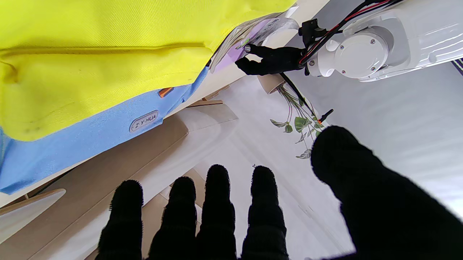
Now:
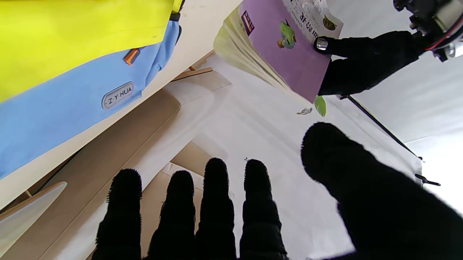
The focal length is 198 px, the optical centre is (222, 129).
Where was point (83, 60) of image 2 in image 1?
[133, 95]
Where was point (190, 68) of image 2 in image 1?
[203, 99]
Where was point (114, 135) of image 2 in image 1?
[121, 151]
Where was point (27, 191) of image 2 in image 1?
[26, 194]
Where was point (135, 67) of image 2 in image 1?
[165, 99]
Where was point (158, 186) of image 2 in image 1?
[156, 208]
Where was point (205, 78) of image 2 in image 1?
[214, 109]
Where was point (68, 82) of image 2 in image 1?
[111, 108]
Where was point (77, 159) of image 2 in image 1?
[81, 168]
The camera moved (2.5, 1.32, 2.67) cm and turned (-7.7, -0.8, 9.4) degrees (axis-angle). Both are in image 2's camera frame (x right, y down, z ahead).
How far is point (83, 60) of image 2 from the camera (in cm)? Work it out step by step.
Match in image 1: (133, 95)
Lens distortion: small
Corrected for the turn = (133, 95) rotated by (7.7, 0.8, -9.4) degrees = (127, 83)
Shift in x = 127 - 83 = 44 px
Pixels from centre = 127 - 222 = -95 px
Depth = (focal length · move right - pixels from centre · move ahead) / shift = (198 · 2.5 - (-95) · 2.67) / 44 = (495 - (-253.65)) / 44 = 748.65 / 44 = 17.0 cm
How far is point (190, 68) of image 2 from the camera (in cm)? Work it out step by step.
Match in image 1: (203, 99)
Lens distortion: small
Corrected for the turn = (203, 99) rotated by (7.7, 0.8, -9.4) degrees = (198, 75)
Shift in x = 198 - 190 = 8 px, too small to triangulate
Estimated depth ≈ 75.0 cm
